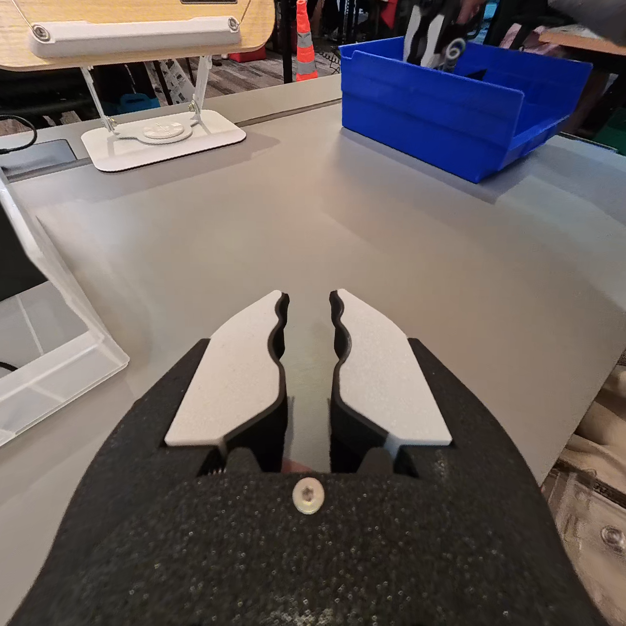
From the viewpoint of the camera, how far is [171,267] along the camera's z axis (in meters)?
0.253

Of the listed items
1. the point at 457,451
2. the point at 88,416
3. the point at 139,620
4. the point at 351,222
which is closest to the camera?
the point at 139,620

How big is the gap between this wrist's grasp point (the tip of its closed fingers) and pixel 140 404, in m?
0.092

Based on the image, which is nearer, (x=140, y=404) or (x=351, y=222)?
(x=140, y=404)

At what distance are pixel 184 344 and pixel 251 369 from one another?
14.7cm

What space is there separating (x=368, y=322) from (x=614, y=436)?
216mm

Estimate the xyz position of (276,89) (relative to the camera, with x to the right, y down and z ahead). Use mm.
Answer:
(-82, -508, 598)

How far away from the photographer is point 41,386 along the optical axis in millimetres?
136

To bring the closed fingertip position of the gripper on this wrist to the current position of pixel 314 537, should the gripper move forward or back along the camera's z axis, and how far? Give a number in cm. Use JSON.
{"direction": "back", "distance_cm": 9.9}

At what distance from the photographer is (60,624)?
1.42 inches

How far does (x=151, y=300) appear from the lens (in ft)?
0.750

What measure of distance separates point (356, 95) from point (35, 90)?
1.593 metres

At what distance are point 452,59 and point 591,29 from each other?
0.185m

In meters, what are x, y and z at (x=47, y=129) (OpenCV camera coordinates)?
(-0.444, -0.306, 0.439)

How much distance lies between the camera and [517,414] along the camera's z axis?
0.177 metres

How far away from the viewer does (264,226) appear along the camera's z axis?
29.5cm

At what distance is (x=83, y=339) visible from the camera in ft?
0.480

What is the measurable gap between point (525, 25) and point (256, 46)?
184.5 cm

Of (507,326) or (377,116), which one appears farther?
(377,116)

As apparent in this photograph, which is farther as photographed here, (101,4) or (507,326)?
(101,4)

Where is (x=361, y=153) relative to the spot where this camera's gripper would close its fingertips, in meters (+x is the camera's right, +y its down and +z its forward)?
(0.077, -0.242, 0.270)

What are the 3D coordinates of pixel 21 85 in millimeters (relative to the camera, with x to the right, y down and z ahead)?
(-1231, -959, 1108)

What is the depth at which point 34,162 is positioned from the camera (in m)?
0.371

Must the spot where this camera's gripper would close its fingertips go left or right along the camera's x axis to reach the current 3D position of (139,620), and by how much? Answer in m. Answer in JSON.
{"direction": "left", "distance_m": 0.022}

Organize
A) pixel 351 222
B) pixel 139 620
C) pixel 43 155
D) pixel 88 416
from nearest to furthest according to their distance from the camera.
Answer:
1. pixel 139 620
2. pixel 88 416
3. pixel 351 222
4. pixel 43 155

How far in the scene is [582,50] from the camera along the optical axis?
112.4 centimetres

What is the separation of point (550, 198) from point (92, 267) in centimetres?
53.8
